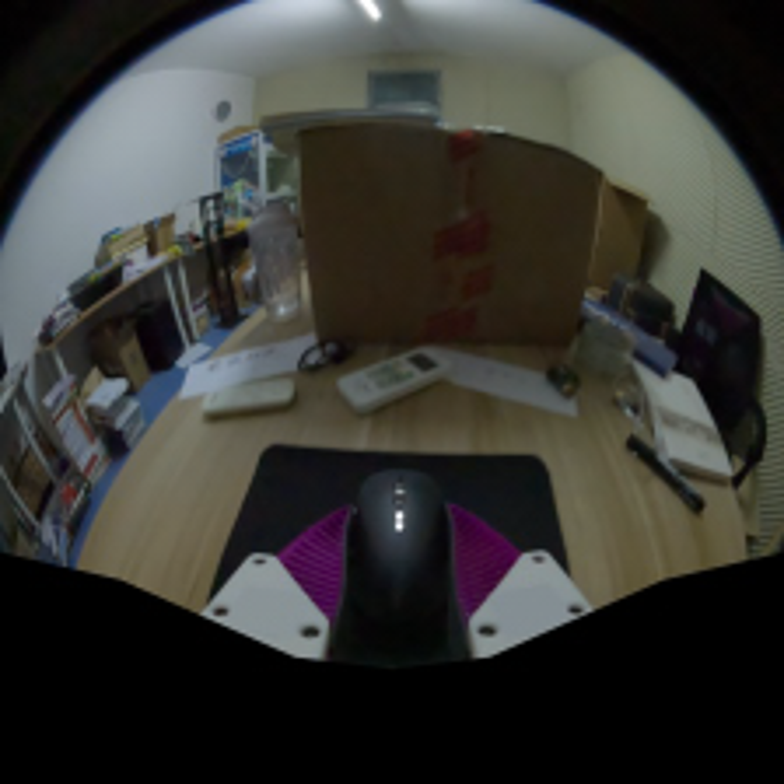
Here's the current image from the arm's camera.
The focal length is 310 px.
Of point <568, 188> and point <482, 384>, point <568, 188> is higher.
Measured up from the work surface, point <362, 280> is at 0.099 m.
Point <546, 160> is 0.287 m above the work surface.
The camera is 0.215 m above the work surface.
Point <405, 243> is 0.148 m above the work surface.
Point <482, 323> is 0.038 m above the work surface.
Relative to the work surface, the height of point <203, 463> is 0.000 m.
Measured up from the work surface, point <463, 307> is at 0.061 m.
